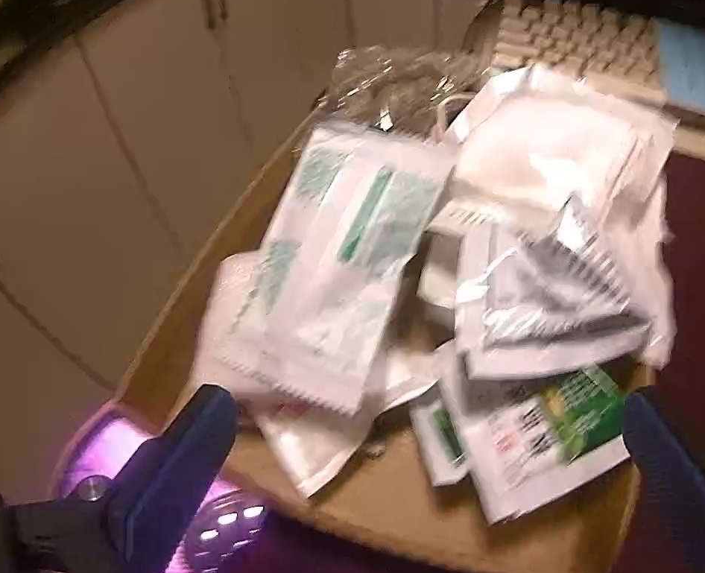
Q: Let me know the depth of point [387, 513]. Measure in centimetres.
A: approx. 17.5 cm
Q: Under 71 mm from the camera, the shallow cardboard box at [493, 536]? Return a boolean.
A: false
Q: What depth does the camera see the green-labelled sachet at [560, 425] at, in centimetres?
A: approx. 14.2 cm
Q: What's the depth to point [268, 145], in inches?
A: approx. 54.6 in
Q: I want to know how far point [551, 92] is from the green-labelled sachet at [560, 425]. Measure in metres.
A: approx. 0.179 m
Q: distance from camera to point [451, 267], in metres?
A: approx. 0.189 m
